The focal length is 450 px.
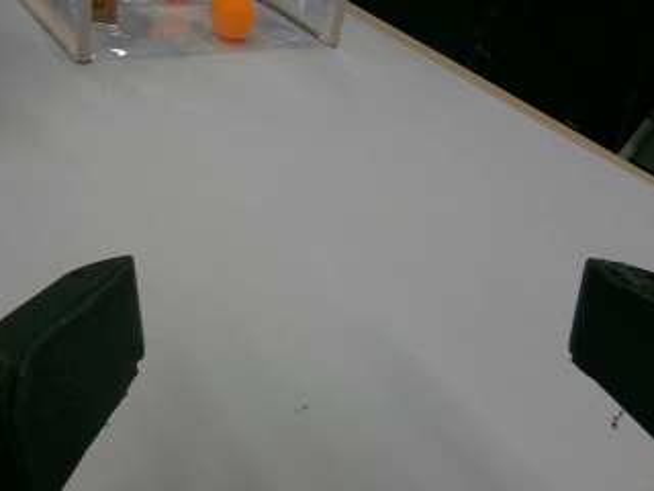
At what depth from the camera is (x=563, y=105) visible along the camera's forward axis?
1594 millimetres

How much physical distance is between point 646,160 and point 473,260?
5.047 feet

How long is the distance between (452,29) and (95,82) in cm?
154.8

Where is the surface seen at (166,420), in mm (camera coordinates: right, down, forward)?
(-55, 60, 150)

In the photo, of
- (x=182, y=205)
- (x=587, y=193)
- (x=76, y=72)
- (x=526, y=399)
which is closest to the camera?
(x=526, y=399)

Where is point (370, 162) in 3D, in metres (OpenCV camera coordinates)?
(0.030, -0.056, 0.303)

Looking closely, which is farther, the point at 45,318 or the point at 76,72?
the point at 76,72

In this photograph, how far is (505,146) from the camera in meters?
0.376

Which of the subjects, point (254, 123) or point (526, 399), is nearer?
point (526, 399)

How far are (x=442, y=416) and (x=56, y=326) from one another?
0.154 metres

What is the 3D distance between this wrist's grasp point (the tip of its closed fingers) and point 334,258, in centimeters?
11.4

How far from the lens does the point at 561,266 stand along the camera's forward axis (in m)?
0.268

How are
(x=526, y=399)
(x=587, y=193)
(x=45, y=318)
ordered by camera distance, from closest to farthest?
(x=45, y=318), (x=526, y=399), (x=587, y=193)

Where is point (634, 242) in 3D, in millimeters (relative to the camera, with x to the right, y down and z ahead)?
(213, -2, 310)

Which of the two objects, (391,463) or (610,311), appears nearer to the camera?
(610,311)

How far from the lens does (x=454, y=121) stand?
0.388 m

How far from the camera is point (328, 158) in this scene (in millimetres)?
295

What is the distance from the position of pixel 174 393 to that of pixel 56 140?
0.557ft

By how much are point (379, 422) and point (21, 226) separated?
17.4 centimetres

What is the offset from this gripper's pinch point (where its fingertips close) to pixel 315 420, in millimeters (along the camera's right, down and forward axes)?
(-11, 58, 50)

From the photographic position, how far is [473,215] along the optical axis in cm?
28.6

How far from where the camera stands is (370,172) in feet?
0.962

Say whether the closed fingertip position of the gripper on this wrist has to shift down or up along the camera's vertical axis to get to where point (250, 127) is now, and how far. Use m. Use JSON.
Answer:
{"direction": "up", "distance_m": 0.086}

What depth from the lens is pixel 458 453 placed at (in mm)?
167

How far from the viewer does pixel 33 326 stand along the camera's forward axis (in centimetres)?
5.9

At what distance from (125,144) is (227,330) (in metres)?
0.141

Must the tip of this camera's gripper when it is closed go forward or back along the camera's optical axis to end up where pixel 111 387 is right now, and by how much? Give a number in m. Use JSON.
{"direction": "back", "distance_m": 0.041}
